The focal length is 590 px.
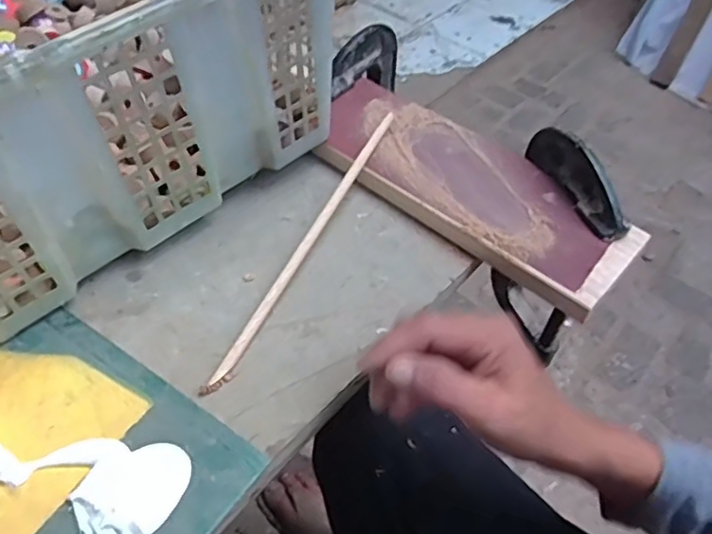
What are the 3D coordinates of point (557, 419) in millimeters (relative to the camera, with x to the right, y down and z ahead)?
(115, 87, 334)

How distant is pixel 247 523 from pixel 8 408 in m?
0.793

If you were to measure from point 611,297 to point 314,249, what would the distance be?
1.140 m

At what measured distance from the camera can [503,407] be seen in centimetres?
31.1

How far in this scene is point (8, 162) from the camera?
31.7 cm

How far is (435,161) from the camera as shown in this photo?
1.603 ft

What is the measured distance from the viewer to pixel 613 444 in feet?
1.127

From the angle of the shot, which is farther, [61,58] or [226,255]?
[226,255]

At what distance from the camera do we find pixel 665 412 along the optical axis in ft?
3.977

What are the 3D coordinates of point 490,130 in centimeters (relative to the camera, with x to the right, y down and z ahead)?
(43.5, -43.5, 188.1)

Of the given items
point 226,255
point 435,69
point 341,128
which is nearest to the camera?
point 226,255

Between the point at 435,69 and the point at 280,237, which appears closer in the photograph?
the point at 280,237

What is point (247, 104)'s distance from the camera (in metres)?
0.418

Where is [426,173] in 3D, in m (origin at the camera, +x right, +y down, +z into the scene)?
(0.058, -0.075, 0.477)

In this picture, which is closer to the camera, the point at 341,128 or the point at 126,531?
the point at 126,531

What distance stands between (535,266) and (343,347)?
148mm

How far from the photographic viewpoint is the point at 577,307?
1.320 ft

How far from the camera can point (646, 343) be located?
4.340 ft

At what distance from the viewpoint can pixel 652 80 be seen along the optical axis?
1.978 m

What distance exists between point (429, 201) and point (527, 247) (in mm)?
83

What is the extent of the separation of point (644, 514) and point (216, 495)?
0.261 meters

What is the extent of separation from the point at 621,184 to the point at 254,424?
5.071 ft

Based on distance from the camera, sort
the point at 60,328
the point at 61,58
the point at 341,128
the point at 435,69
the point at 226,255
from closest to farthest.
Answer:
1. the point at 61,58
2. the point at 60,328
3. the point at 226,255
4. the point at 341,128
5. the point at 435,69
